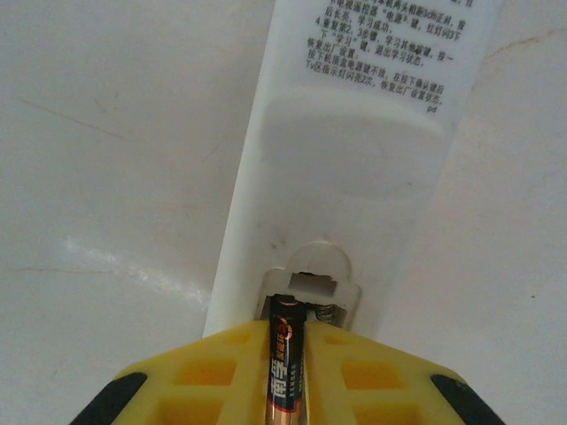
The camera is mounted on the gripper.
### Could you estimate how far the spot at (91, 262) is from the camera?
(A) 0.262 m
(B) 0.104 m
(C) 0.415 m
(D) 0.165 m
B

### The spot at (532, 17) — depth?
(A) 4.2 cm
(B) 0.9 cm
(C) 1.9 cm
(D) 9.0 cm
D

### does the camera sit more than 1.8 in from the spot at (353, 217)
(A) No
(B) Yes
B

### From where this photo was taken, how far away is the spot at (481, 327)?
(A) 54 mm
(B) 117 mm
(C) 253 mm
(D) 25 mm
B

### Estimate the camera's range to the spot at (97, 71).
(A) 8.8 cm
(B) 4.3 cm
A

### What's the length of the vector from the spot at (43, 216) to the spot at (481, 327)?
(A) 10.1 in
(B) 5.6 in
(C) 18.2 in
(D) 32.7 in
B

